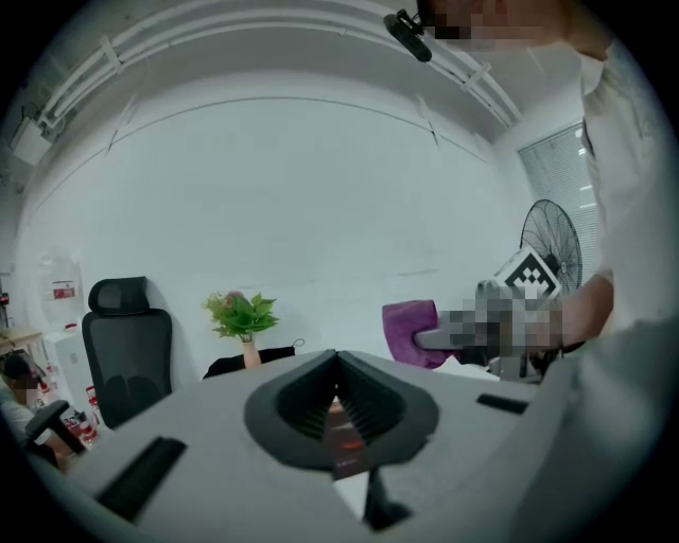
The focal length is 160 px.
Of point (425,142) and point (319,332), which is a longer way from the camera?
point (425,142)
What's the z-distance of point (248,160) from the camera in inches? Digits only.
23.7
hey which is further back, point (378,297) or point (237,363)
point (378,297)
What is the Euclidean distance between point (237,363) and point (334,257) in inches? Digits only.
22.9
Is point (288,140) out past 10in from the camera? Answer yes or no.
Yes
